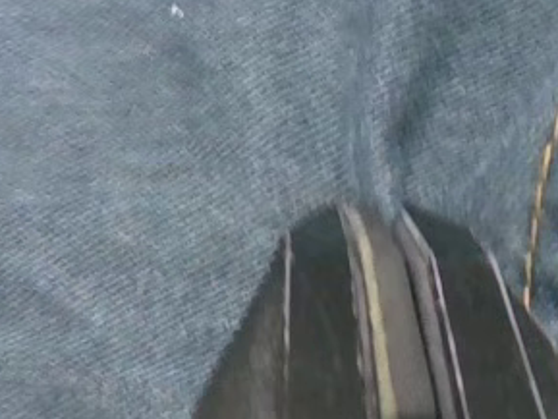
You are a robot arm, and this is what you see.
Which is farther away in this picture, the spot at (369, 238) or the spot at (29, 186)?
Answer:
the spot at (29, 186)
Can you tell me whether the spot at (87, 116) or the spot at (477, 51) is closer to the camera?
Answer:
the spot at (477, 51)
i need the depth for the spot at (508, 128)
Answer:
9.0 cm
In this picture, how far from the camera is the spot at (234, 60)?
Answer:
10.8 cm
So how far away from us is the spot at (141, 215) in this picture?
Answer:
10.7 cm
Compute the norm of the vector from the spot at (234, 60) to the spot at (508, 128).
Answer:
4.0 cm
